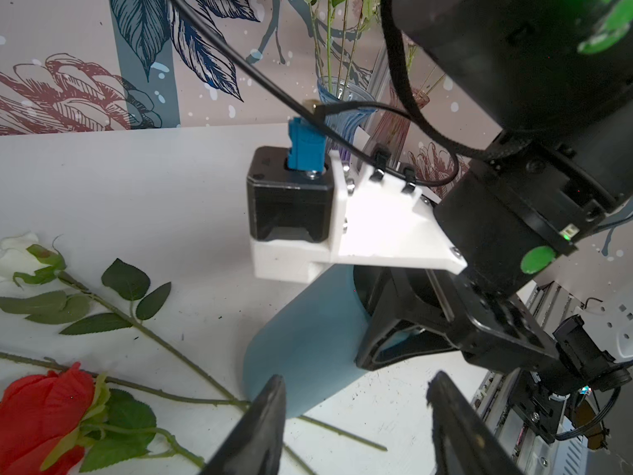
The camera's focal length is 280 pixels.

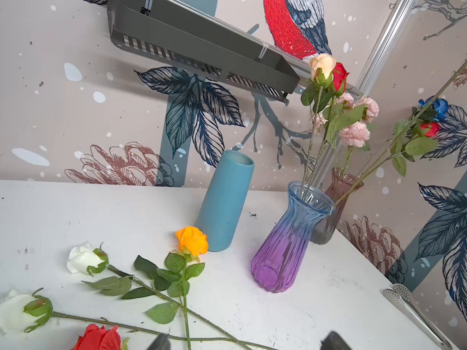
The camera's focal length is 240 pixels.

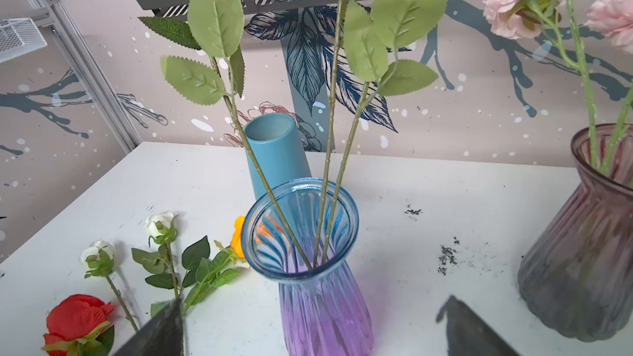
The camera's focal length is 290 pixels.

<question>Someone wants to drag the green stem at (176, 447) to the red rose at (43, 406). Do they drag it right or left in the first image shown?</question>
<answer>left</answer>
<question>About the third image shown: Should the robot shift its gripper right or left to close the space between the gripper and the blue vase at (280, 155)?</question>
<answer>left</answer>
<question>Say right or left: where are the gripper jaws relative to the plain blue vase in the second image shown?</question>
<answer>right</answer>
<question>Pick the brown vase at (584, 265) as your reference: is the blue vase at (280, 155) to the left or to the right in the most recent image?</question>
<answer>left</answer>
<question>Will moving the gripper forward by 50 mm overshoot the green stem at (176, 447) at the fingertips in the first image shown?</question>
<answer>Nope</answer>
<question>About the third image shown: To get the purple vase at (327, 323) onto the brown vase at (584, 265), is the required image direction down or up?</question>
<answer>up</answer>
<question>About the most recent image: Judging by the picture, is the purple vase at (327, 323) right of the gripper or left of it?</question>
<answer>right</answer>
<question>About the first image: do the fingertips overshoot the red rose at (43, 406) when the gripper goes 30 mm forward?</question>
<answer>Nope</answer>
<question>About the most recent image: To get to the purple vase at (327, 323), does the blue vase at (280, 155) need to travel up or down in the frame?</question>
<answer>down</answer>
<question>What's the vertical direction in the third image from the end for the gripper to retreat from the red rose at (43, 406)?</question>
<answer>up</answer>
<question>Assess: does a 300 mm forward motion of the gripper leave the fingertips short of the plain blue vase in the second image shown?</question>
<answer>Yep</answer>
